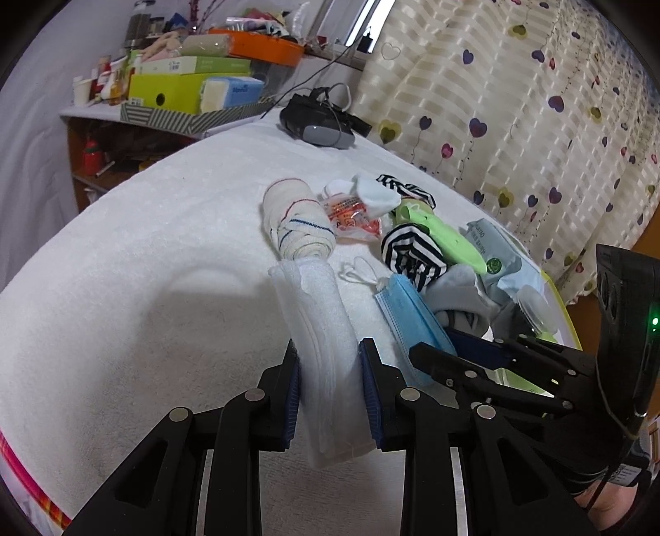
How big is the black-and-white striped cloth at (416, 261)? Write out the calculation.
Real size ≈ 5.7 cm
Edge pixels: (392, 229), (431, 281)
Size in pixels = √((431 - 392)² + (281 - 229)²) = 65 px
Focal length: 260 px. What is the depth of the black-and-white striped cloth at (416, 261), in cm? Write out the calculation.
Distance from the camera = focal length · real size / size in pixels = 260 · 5.7 / 65 = 22.8 cm
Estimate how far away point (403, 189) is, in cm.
31.8
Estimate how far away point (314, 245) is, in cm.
17.4
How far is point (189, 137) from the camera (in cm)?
33.1
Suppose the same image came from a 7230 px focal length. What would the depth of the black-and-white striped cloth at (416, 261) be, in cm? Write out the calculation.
Distance from the camera = focal length · real size / size in pixels = 7230 · 5.7 / 65 = 634.0 cm
